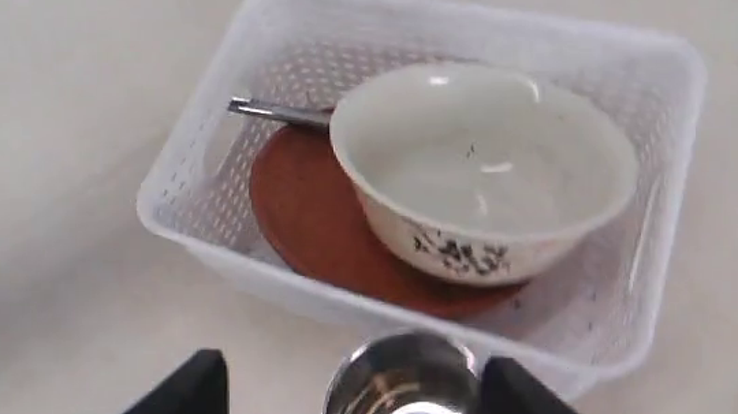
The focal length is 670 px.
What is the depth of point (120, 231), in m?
0.405
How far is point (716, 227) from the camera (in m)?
0.337
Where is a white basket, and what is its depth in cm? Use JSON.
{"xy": [302, 41], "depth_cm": 36.9}
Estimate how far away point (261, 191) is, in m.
0.322
